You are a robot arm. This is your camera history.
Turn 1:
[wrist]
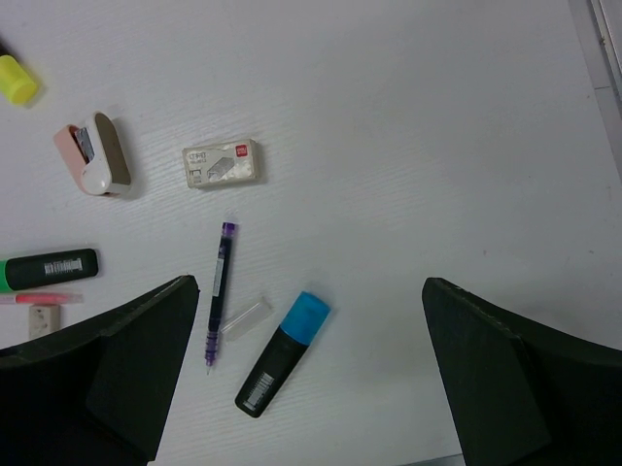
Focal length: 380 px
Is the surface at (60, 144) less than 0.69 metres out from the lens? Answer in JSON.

{"answer": true}

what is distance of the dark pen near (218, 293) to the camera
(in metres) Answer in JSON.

{"answer_m": 0.297}

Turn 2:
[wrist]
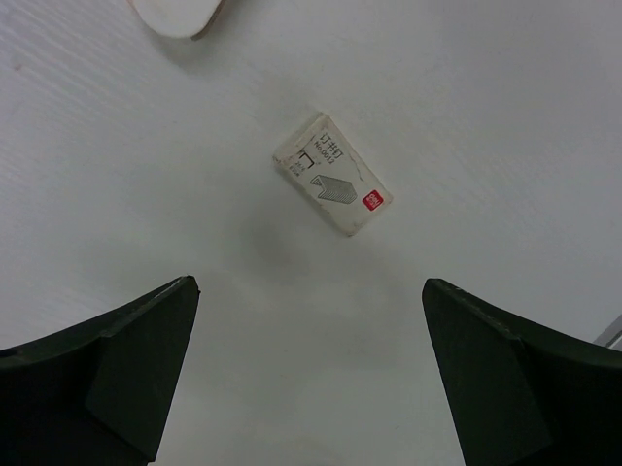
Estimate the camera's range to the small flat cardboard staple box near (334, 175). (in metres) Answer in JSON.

{"answer_m": 0.172}

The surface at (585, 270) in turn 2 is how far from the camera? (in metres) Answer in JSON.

{"answer_m": 0.264}

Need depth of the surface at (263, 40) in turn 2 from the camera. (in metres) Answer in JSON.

{"answer_m": 0.157}

